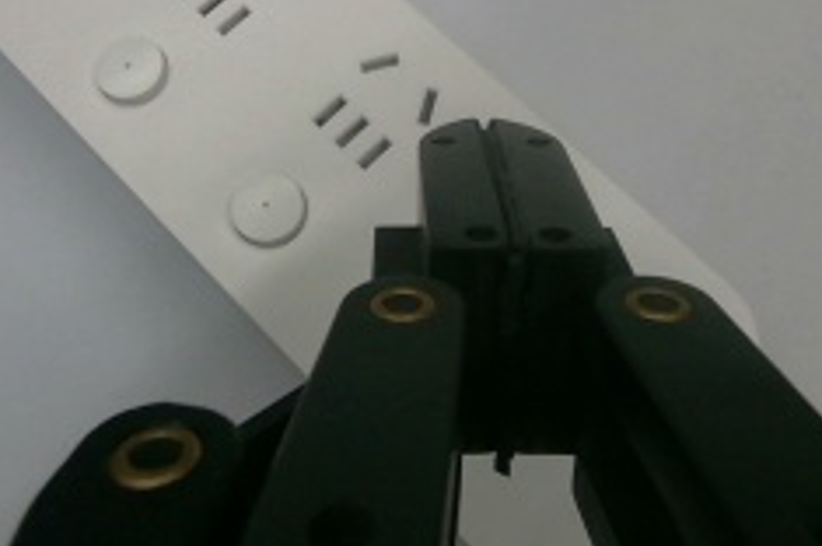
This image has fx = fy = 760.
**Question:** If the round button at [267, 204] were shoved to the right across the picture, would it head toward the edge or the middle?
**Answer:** the middle

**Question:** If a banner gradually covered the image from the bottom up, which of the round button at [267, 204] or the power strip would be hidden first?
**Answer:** the round button

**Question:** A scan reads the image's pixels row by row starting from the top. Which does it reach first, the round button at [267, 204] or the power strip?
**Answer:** the power strip

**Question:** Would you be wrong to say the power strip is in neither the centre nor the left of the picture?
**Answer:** yes

